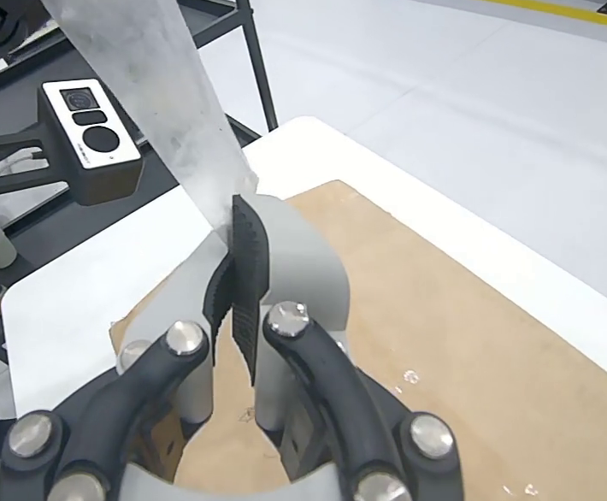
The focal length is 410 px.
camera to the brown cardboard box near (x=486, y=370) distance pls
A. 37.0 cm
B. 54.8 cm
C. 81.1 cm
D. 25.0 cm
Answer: D.
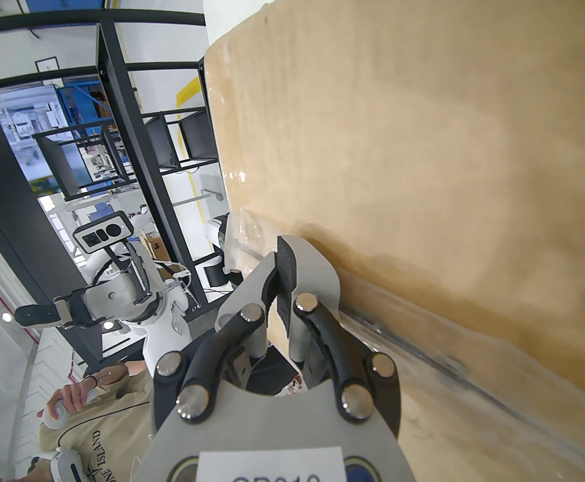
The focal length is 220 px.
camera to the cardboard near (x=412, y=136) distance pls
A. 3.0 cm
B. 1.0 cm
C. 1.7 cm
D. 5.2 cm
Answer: D.
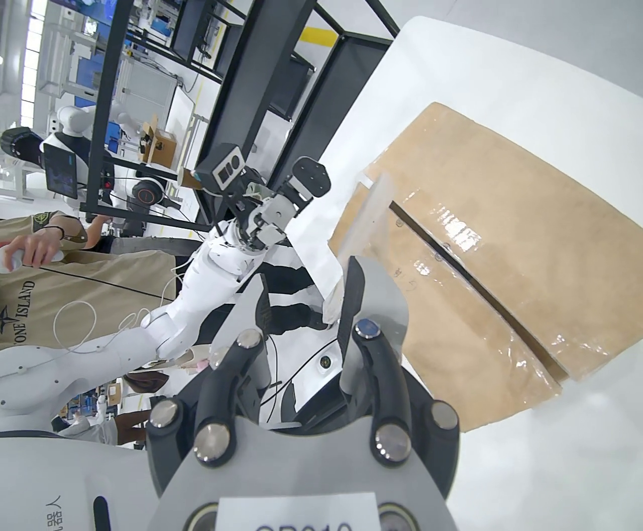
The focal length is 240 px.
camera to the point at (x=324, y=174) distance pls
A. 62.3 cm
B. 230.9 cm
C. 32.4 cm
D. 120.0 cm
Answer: C.
